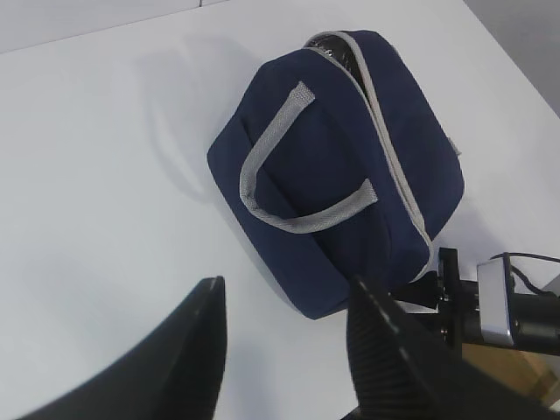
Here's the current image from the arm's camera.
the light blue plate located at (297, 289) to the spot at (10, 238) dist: No light blue plate in view.
bag position in the image: (337, 175)
